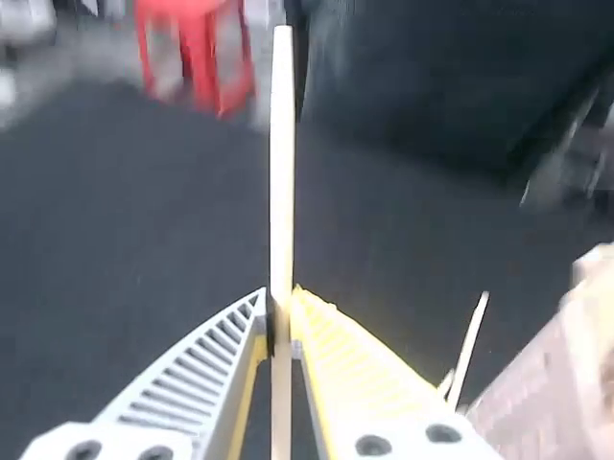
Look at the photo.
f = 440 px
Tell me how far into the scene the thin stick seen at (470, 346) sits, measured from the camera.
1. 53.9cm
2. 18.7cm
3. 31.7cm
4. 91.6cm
3.

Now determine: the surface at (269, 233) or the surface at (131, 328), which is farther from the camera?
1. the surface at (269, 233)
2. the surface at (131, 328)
1.

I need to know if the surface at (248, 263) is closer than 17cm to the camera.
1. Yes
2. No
2.

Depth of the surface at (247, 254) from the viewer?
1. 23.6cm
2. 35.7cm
2.

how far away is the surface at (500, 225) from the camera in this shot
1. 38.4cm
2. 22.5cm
1.

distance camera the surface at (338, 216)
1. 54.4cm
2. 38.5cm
2.

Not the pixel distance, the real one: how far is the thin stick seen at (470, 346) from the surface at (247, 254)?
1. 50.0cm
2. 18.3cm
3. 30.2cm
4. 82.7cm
2.

